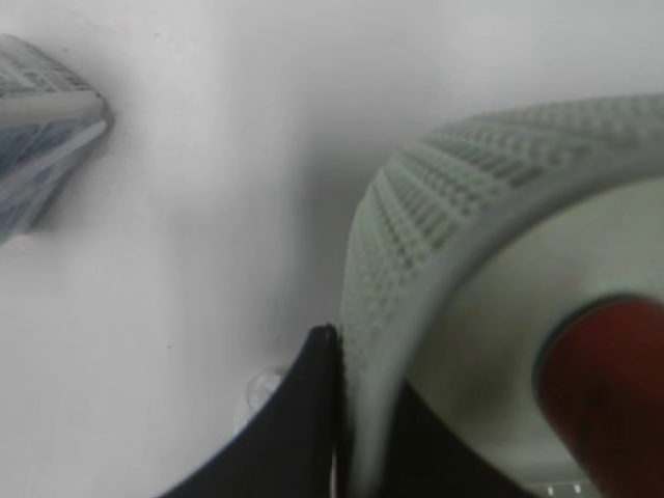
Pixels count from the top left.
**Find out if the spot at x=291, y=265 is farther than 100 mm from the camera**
Yes.

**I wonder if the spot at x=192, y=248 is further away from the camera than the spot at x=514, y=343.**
Yes.

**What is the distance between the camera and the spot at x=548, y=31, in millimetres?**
205 mm.

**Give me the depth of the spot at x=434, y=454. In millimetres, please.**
71 mm.

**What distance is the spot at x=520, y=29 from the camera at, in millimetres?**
204 mm.

